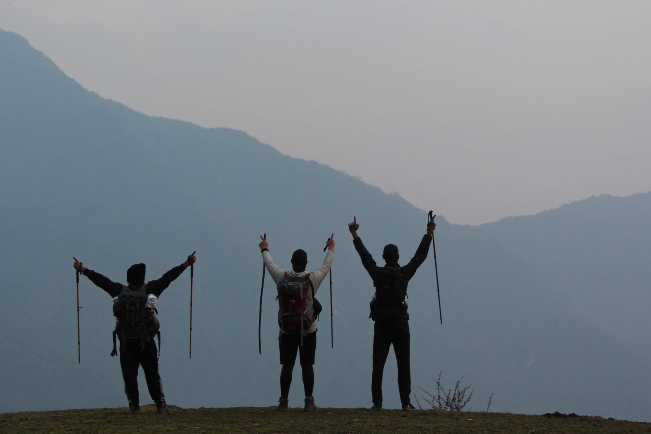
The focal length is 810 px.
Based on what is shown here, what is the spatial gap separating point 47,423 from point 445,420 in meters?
5.49

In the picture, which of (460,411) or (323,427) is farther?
(460,411)

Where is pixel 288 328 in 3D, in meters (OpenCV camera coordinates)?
(-0.53, 1.62, 11.79)

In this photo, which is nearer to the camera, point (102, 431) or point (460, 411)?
point (102, 431)

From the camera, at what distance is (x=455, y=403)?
70.1 ft

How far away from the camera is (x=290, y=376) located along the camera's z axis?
12192mm

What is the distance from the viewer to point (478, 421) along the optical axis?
432 inches

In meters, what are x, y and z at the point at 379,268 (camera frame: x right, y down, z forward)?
(0.78, 0.75, 11.84)

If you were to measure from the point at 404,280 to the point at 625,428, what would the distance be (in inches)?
139

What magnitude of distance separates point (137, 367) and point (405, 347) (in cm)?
396

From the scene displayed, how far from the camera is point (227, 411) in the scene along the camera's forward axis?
1223 cm

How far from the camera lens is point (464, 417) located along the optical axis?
11.4m

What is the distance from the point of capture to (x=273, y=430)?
10266 mm

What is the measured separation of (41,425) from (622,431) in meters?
7.65

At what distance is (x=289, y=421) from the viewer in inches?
432

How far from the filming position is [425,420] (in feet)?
35.8

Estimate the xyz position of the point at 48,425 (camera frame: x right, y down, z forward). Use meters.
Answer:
(-3.79, 2.86, 11.06)

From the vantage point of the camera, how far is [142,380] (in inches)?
1798

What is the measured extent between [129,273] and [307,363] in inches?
115

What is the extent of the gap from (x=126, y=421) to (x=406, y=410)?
3.97 m
